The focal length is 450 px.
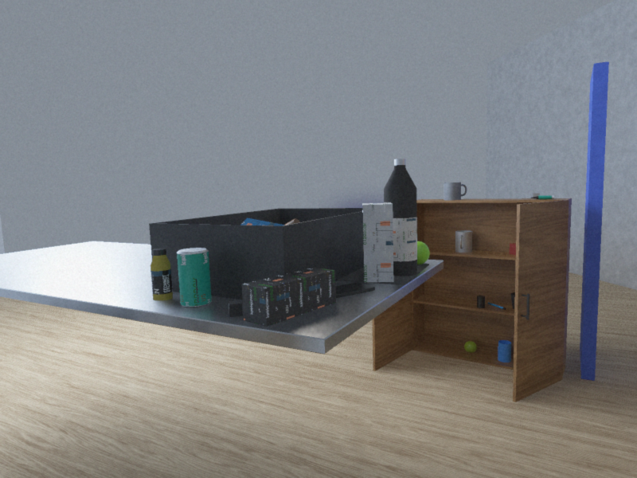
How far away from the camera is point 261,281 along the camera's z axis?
0.875 m

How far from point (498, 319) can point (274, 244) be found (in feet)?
6.467

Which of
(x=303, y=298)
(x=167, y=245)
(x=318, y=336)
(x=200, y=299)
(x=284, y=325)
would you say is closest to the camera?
(x=318, y=336)

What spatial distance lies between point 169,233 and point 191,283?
0.208 meters

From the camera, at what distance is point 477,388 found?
2167 millimetres

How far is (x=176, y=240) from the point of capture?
1.103 meters

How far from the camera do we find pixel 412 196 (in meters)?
1.191

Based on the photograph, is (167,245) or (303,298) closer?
(303,298)

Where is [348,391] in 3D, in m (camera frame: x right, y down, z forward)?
(0.144, 0.735, 2.178)

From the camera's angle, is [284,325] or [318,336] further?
[284,325]

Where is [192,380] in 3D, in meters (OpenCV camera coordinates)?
(-0.659, 0.738, 2.362)

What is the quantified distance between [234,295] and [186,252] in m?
0.157

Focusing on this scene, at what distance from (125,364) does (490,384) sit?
6.532ft

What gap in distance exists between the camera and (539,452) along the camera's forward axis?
1.651 m

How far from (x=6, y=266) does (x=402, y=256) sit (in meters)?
1.389

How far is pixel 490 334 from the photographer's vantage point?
8.447 feet

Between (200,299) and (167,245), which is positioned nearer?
(200,299)

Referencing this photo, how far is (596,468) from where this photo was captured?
1.547 m

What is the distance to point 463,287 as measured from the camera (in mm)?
2632

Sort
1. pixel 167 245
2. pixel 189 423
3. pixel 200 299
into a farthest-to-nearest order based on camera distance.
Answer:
pixel 189 423 > pixel 167 245 > pixel 200 299

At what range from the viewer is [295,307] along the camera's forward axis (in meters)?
0.879

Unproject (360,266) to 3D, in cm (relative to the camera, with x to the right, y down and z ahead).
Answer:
(12.3, 8.1, 132.8)

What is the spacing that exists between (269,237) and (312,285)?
14.6 centimetres
